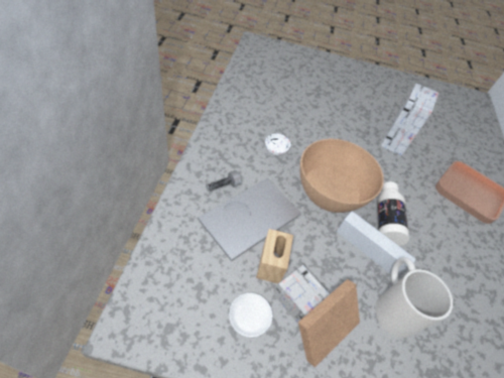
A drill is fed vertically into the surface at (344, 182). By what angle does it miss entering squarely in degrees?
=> 0
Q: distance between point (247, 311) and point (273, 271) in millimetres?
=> 72
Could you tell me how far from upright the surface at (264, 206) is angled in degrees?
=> 90
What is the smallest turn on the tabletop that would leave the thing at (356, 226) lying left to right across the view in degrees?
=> 43
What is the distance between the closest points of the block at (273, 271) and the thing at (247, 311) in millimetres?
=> 30
